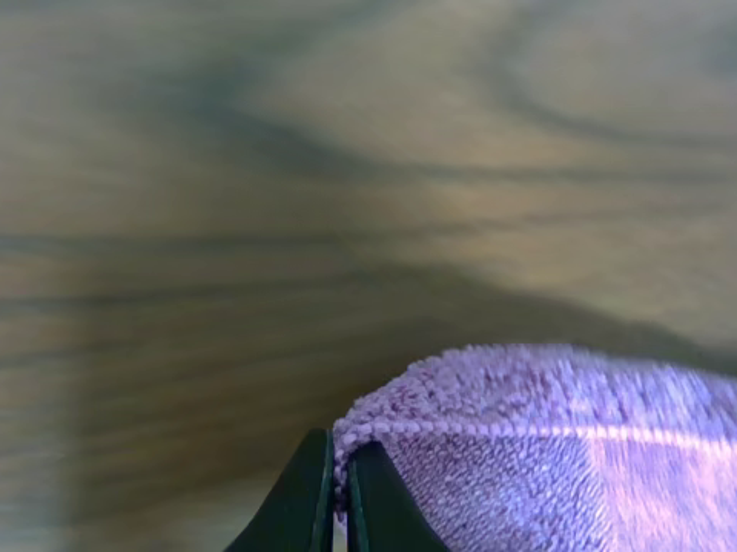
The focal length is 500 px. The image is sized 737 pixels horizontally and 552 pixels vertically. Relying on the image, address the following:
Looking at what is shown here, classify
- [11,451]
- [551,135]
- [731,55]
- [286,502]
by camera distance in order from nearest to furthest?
[286,502] < [11,451] < [551,135] < [731,55]

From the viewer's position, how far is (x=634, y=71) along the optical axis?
18.5 cm

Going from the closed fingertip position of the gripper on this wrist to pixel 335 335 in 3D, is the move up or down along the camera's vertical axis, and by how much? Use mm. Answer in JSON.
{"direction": "up", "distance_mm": 18}

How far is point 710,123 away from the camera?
0.626 feet

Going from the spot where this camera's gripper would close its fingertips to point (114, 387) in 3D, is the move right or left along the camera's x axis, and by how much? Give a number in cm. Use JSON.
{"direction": "left", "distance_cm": 5.2}

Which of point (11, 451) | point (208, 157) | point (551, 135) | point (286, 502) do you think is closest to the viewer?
point (286, 502)

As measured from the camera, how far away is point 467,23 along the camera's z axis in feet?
0.546

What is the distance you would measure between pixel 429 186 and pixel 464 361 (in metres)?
0.052

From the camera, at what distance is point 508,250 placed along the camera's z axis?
0.153 meters

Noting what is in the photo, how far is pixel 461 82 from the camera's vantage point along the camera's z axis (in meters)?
0.161

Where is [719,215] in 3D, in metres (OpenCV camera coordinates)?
(0.124, -0.021, 0.183)

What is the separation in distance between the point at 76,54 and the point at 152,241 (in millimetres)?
55

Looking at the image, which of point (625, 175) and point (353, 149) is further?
point (625, 175)

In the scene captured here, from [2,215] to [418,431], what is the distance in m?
0.114

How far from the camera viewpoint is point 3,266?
0.362ft

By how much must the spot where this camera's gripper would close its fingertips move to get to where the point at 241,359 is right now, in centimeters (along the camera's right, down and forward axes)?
(-2.5, -1.3, 2.8)

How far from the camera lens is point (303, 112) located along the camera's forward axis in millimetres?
142

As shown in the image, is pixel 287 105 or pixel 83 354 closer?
pixel 83 354

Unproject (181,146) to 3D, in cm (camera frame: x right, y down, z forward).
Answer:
(-4.9, -3.4, 12.9)

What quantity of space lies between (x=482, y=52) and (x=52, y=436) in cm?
16.5

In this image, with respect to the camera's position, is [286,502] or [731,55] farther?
[731,55]

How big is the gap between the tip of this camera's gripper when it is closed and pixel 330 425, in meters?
0.032

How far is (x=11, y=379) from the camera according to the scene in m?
0.106

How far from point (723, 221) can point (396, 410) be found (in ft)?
0.464

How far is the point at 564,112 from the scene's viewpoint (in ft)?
0.561

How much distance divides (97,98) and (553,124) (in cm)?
13.8

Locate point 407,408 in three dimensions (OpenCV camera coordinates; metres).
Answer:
(0.010, 0.033, 0.126)
